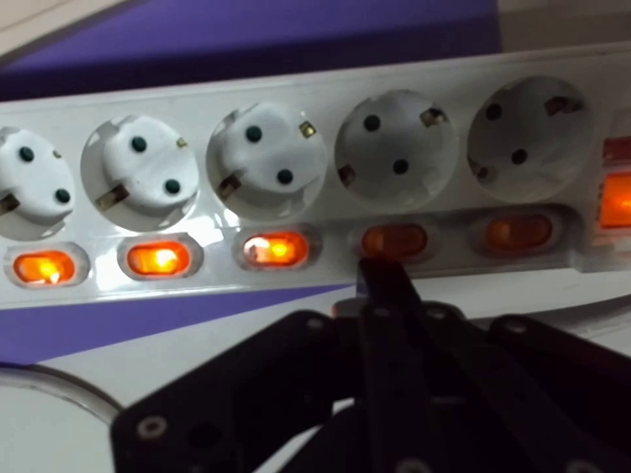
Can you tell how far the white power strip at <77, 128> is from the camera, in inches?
Approx. 6.0 inches.

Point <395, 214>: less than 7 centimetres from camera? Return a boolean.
False

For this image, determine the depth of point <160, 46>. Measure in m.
Approx. 0.181 metres.

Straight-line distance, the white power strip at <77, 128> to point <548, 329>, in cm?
Approx. 14.9 centimetres.

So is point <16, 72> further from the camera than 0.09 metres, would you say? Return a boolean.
True

